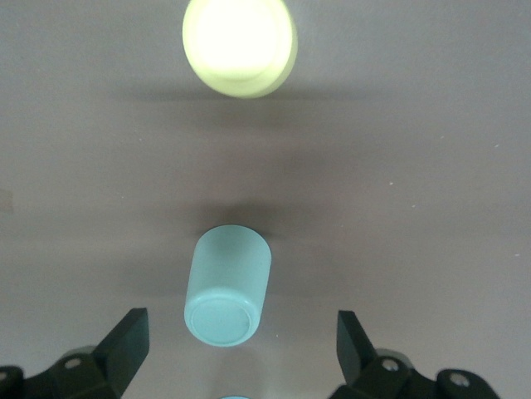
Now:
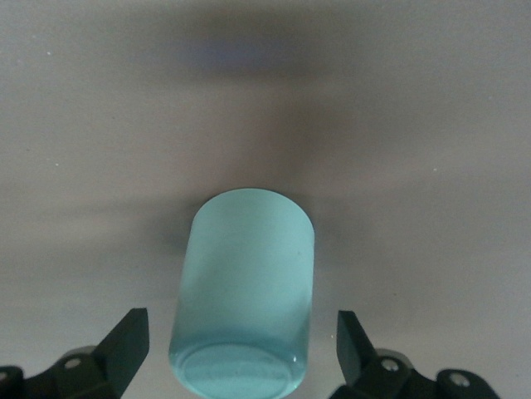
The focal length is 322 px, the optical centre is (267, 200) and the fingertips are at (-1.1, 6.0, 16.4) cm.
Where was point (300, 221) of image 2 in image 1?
[263, 248]
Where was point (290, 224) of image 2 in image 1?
[258, 249]
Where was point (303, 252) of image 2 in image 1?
[263, 263]
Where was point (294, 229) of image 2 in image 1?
[260, 251]
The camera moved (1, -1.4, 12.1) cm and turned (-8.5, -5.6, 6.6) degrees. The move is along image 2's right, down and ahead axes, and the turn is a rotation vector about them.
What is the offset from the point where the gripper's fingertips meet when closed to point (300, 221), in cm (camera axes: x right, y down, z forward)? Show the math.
In image 1: (263, 248)
Lens distortion: small
With the camera's turn undone = (263, 248) rotated by (8.5, 5.6, -6.6) degrees = (297, 198)
Disparity in y = 198 − 221 = -23 px
Pixels from centre = 198 − 200 = -2 px
Depth = (focal length × move down − pixels from centre × move ahead) ÷ disparity = (322 × (-1.4) − (-2) × 12.1) ÷ (-23) = (-450.8 − (-24.2)) ÷ (-23) = -426.6 ÷ (-23) = 18.5 cm
Right of the camera = (x − centre x) × depth ÷ focal length = (300 − 267) × 18.5 ÷ 322 = 1.9 cm
Down from the camera = (y − centre y) × depth ÷ focal length = (221 − 200) × 18.5 ÷ 322 = 1.2 cm
From the fingertips = (right, down, depth) − fingertips = (1.9, 1.2, 18.5) − (-1.1, 6.0, 16.4) = (3.0, -4.8, 2.1) cm
Is that point where the fingertips would close? no
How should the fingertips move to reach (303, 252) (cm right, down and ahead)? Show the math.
In image 1: (263, 263)
Lens distortion: small
With the camera's turn undone = (263, 263) rotated by (8.5, 5.6, -6.6) degrees = (299, 213)
Disparity in y = 213 − 252 = -39 px
Pixels from centre = 213 − 200 = 13 px
Depth = (focal length × move down − pixels from centre × move ahead) ÷ disparity = (322 × (-1.4) − 13 × 12.1) ÷ (-39) = (-450.8 − 157.3) ÷ (-39) = -608.1 ÷ (-39) = 15.6 cm
Right of the camera = (x − centre x) × depth ÷ focal length = (303 − 267) × 15.6 ÷ 322 = 1.7 cm
Down from the camera = (y − centre y) × depth ÷ focal length = (252 − 200) × 15.6 ÷ 322 = 2.5 cm
From the fingertips = (right, down, depth) − fingertips = (1.7, 2.5, 15.6) − (-1.1, 6.0, 16.4) = (2.8, -3.5, -0.8) cm
Is that point where the fingertips would close? no
